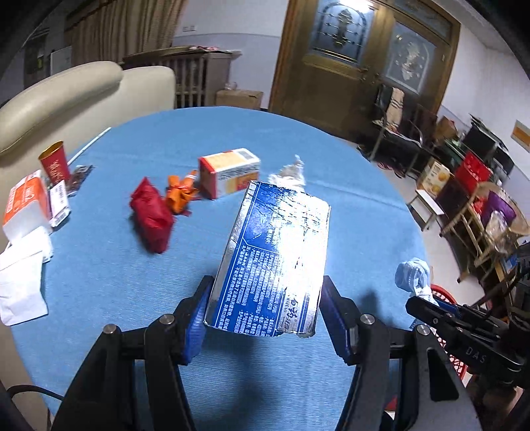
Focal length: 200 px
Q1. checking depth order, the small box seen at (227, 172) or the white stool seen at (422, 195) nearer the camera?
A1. small box

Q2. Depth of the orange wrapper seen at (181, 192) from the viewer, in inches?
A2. 10.0

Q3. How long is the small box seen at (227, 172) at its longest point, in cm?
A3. 9.3

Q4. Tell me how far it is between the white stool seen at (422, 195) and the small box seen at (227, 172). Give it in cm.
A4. 177.7

